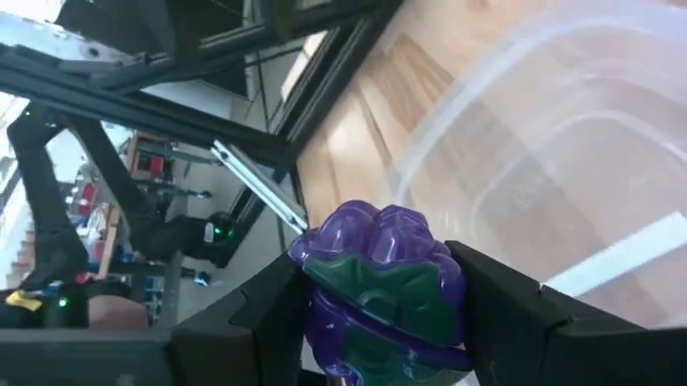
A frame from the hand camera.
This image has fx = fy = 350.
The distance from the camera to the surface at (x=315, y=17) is 13.2 inches.
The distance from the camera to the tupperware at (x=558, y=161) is 7.3 inches.
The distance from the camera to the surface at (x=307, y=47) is 20.4 inches.
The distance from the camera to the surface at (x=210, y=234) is 22.8 inches.
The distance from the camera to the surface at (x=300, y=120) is 17.6 inches.
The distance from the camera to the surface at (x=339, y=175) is 14.7 inches.
